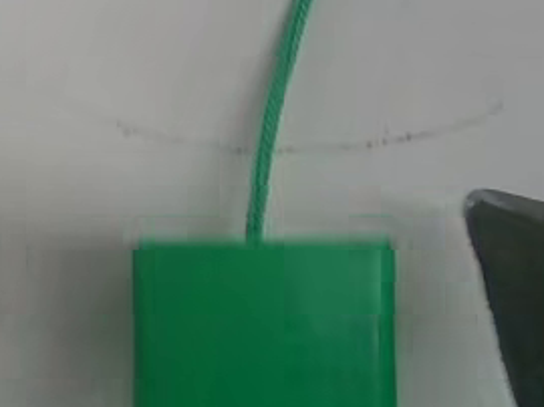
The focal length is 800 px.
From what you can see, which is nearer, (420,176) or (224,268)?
(224,268)

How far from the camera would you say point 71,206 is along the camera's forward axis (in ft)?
0.345

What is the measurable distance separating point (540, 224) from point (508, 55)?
36 millimetres

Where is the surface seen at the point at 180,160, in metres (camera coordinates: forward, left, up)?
(0.108, 0.013, 0.006)

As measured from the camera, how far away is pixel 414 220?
4.38 inches

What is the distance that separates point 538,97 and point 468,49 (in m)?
0.012

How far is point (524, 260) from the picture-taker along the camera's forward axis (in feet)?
0.294

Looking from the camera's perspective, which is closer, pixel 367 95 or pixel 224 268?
pixel 224 268

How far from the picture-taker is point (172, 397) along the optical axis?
8.3 cm

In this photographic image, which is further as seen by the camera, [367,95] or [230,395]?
[367,95]

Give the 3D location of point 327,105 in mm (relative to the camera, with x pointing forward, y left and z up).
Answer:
(111, -7, 14)

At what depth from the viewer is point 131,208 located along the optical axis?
106 millimetres

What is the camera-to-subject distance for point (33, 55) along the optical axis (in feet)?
0.349

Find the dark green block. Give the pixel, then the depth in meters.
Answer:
(262,371), 0.084 meters

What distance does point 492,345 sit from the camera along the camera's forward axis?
0.357ft

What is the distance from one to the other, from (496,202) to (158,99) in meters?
0.045

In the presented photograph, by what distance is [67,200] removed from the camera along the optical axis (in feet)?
0.346

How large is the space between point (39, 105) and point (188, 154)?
0.071 feet
